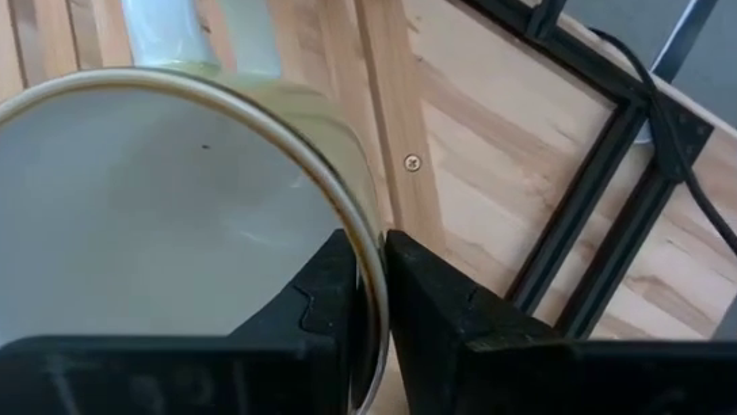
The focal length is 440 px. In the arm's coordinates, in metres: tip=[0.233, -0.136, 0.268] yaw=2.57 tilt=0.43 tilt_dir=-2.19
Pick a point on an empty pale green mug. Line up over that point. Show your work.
Empty pale green mug: at (148, 210)
Spot straight below the gripper: (334, 216)
Error right in the image ~ -0.063 m
Error up in the image ~ 0.009 m
Image right, in the arm's axes = (cos(yaw), sin(yaw)) = (cos(2.57), sin(2.57)) = (-0.841, 0.541)
Image up, in the arm's axes = (-sin(yaw), cos(yaw)) = (-0.541, -0.841)
Move = error right * image right + error up * image up = -0.063 * (-0.841, 0.541) + 0.009 * (-0.541, -0.841) = (0.048, -0.042) m
Goal = tip + move = (0.233, -0.136) + (0.048, -0.042) = (0.281, -0.178) m
Distance to move = sqrt(0.048**2 + (-0.042)**2) = 0.064 m
Lined up to begin with (within 0.02 m)? 0.064 >= 0.02, so no
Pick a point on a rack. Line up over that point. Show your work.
Rack: at (0, 8)
Spot straight below the gripper: (334, 216)
Error right in the image ~ -0.174 m
Error up in the image ~ 0.107 m
Image right, in the arm's axes = (cos(yaw), sin(yaw)) = (cos(2.57), sin(2.57)) = (-0.841, 0.541)
Image up, in the arm's axes = (-sin(yaw), cos(yaw)) = (-0.541, -0.841)
Move = error right * image right + error up * image up = -0.174 * (-0.841, 0.541) + 0.107 * (-0.541, -0.841) = (0.088, -0.184) m
Goal = tip + move = (0.233, -0.136) + (0.088, -0.184) = (0.321, -0.320) m
Distance to move = sqrt(0.088**2 + (-0.184)**2) = 0.204 m
Lined up to begin with (within 0.02 m)? 0.204 >= 0.02, so no
